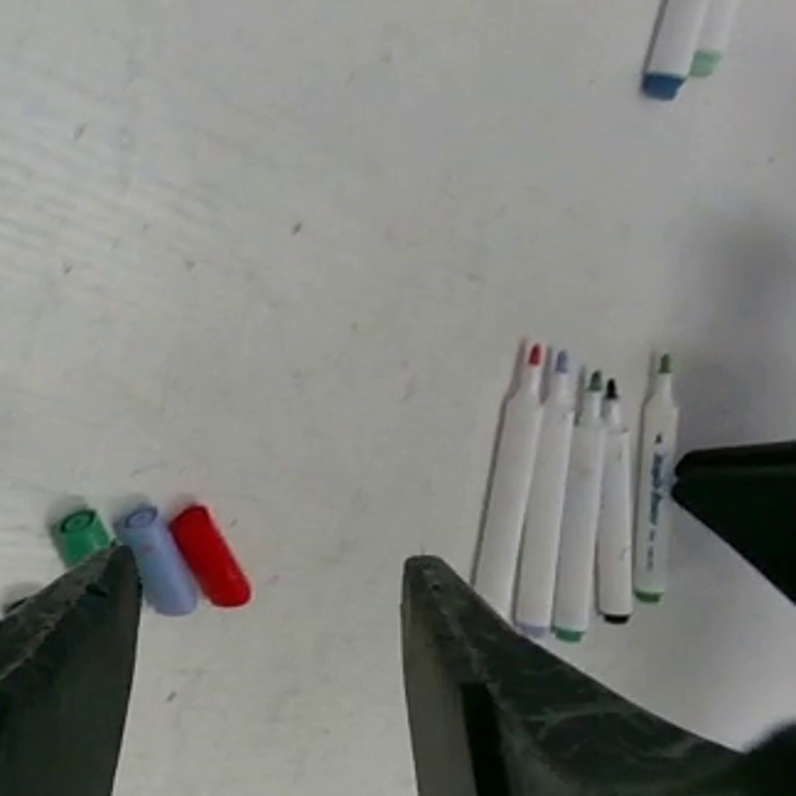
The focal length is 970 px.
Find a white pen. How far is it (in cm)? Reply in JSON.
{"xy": [583, 492], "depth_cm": 36.6}
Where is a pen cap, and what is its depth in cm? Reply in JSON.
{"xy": [163, 573], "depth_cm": 25.5}
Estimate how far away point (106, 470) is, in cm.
24.8
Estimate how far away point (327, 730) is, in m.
0.329
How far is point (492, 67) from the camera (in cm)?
28.8
